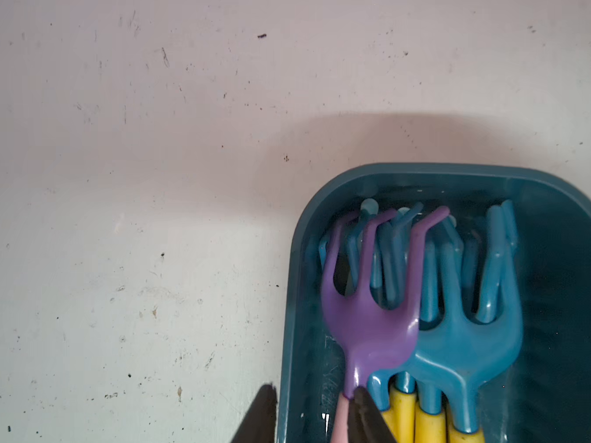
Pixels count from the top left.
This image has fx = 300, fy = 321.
**Question:** Give the straight-line distance between the teal storage box located at (550, 406) and the tool tip.
A) 10 cm B) 17 cm
**Answer:** B

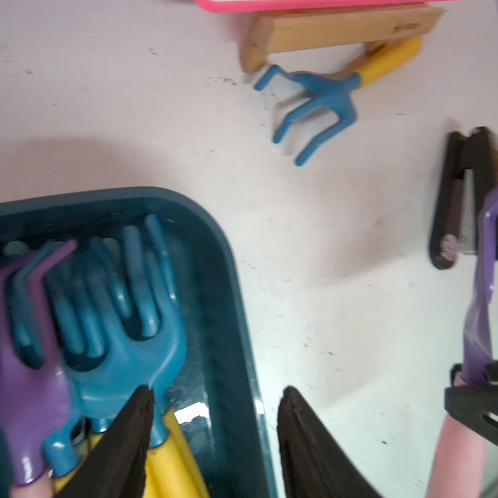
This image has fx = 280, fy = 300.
**Question:** Give the straight-line distance between the pink handle located at (460, 457) and the tool tip.
A) 41 cm B) 21 cm
**Answer:** B

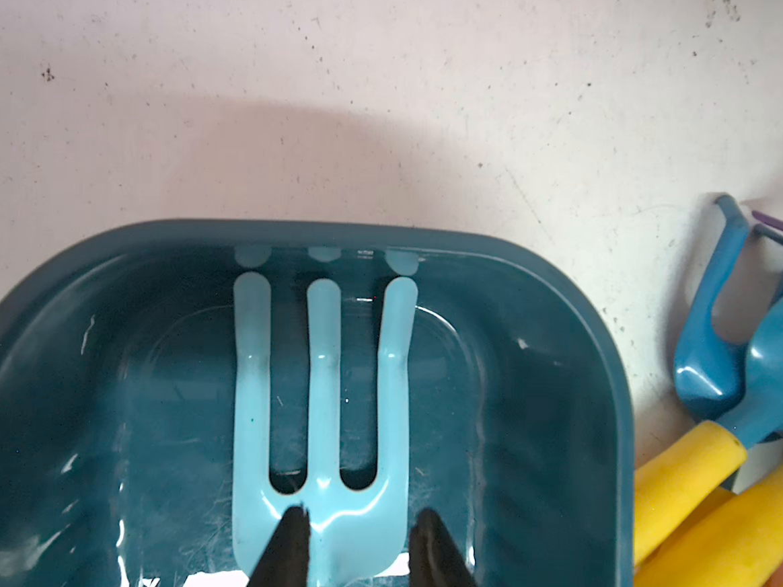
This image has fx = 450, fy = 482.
**Question:** Give the straight-line distance between the yellow handle located at (675, 480) and the tool tip.
A) 7 cm B) 14 cm
**Answer:** B

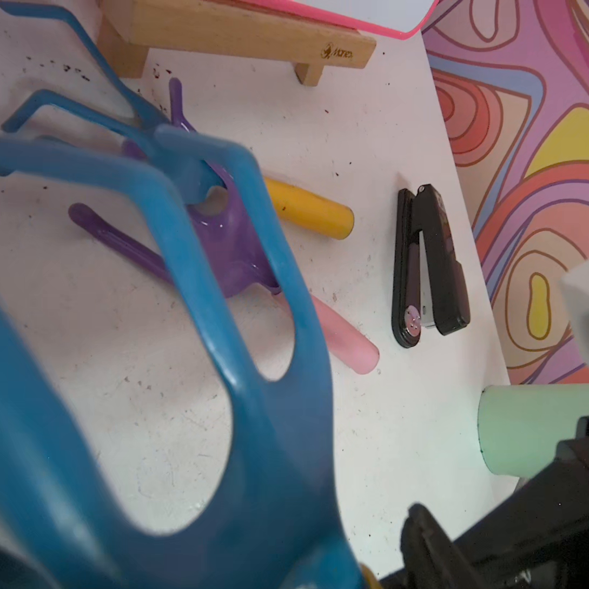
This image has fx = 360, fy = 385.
**Question:** Give the straight-line distance between the pink handle located at (350, 345) and the tool tip.
A) 39 cm B) 83 cm C) 18 cm D) 180 cm
**Answer:** C

